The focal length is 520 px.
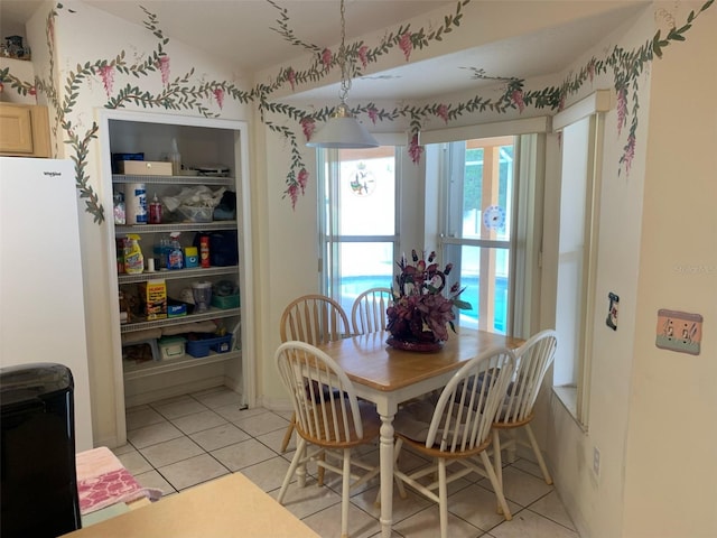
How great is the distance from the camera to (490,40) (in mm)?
2254

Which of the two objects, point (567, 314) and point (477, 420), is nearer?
point (477, 420)

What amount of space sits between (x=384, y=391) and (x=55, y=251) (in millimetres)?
1874

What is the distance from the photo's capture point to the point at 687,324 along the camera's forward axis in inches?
68.4

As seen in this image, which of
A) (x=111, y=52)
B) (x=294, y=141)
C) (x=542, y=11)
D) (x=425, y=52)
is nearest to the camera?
(x=542, y=11)

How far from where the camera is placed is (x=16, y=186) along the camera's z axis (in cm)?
257

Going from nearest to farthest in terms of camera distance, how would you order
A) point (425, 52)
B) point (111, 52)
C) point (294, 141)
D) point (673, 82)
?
point (673, 82) < point (425, 52) < point (111, 52) < point (294, 141)

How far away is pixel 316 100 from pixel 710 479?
2.98 metres

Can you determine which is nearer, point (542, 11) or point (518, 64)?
point (542, 11)

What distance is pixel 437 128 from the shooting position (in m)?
3.48

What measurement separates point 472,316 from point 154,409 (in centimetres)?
240

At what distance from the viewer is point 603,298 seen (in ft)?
7.14

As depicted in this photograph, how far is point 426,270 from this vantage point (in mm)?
2670

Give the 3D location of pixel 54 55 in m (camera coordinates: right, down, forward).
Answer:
(-1.68, -1.18, 2.89)

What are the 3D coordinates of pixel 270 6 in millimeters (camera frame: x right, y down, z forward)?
(-456, -1362, 2715)

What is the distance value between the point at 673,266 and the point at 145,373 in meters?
3.20

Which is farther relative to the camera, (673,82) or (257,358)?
(257,358)

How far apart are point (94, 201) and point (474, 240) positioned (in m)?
2.35

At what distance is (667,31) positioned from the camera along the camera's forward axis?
1.71 meters

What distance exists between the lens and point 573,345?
294 centimetres

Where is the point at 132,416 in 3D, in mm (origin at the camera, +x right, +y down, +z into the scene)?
(-1601, 1045, 3715)

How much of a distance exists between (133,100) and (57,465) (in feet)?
8.74

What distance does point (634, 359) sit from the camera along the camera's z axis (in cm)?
188
